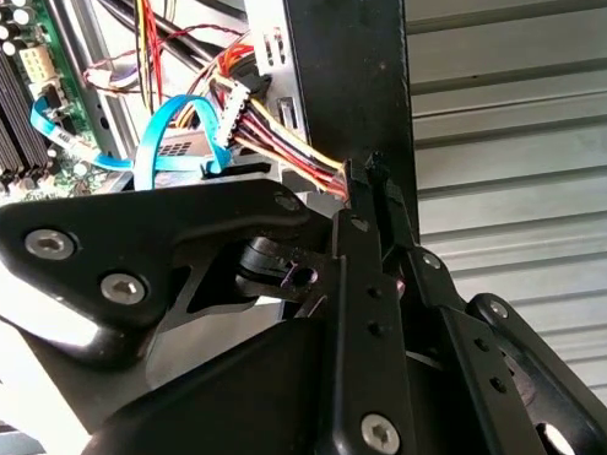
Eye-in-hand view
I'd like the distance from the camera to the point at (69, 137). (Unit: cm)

Around 28.4cm.

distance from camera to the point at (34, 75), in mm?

Around 304mm.

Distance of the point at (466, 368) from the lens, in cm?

The camera is 8.6cm from the point at (466, 368).

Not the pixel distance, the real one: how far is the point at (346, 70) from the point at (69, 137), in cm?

Just about 19.6cm.

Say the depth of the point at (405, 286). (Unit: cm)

That's 12.3cm.

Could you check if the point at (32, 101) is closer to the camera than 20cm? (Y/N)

N.

